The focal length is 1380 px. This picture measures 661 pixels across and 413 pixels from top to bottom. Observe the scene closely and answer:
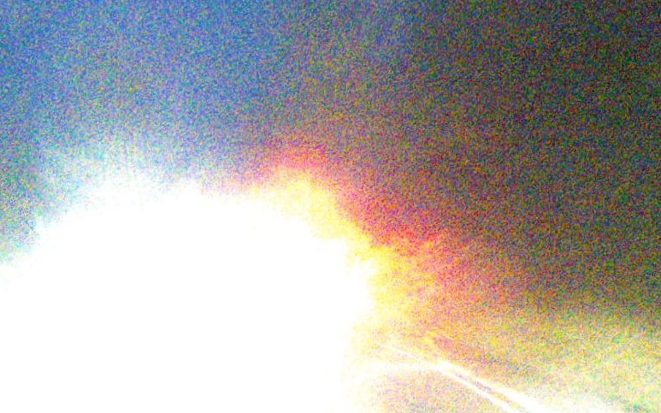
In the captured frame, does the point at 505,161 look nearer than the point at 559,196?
No

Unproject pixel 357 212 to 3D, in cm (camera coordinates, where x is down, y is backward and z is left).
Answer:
(31, -7192, -140)

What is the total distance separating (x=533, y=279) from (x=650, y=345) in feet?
50.9

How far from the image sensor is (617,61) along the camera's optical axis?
2746cm

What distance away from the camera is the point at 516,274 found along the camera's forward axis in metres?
38.3

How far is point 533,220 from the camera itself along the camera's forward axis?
1610 inches

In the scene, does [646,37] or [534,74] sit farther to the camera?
[534,74]

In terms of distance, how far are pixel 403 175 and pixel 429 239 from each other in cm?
396

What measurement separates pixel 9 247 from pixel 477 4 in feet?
164

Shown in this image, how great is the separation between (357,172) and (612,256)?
41.3 meters

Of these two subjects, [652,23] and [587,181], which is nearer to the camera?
[652,23]

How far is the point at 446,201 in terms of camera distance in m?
53.6

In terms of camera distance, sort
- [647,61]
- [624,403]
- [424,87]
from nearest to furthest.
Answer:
[624,403]
[647,61]
[424,87]

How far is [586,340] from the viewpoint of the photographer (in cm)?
2336

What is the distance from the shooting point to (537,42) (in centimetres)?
3517

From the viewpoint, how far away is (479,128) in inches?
1772

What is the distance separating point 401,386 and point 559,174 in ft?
68.5

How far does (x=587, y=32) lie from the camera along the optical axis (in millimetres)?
30570

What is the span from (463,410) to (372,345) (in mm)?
22414

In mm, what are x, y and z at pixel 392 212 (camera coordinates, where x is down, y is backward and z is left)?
(277, -65053, -2958)

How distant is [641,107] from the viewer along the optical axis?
33.2 m

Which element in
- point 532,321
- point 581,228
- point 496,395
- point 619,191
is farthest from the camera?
point 581,228

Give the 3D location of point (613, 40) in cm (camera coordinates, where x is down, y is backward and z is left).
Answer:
(-352, -3053, -630)
